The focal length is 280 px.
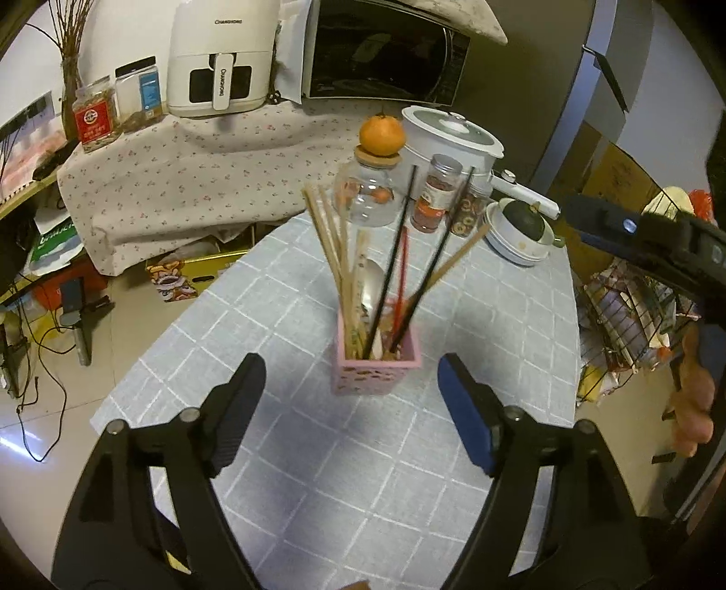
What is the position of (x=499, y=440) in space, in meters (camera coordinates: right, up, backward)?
(0.045, -0.047, -0.066)

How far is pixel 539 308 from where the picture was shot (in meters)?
0.444

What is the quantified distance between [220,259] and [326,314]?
347mm

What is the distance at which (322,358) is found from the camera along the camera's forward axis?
1.093ft

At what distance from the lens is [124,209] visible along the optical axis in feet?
1.449

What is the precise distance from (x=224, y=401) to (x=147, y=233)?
1.993ft

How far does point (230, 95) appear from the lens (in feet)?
1.391

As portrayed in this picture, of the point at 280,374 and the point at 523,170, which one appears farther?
the point at 523,170

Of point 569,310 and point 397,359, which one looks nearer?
point 397,359

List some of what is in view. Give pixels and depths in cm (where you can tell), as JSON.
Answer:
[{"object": "white pot", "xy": [449, 141], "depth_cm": 43.4}, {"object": "pink holder", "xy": [377, 370], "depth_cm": 25.4}, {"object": "microwave", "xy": [386, 50], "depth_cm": 44.3}, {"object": "air fryer", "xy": [223, 59]}, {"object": "wire rack", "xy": [626, 318]}, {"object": "spoon", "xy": [372, 282], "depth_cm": 26.4}]

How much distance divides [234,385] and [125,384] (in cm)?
31.1

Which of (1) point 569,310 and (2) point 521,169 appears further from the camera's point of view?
(2) point 521,169

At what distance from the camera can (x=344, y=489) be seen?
0.238 metres

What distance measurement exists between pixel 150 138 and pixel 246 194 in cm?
26.8

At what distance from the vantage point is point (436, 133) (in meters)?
0.438

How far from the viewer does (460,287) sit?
1.461 feet

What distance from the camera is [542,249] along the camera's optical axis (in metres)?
0.462

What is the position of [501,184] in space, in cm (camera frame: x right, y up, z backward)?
(34.3, 23.0, -53.7)
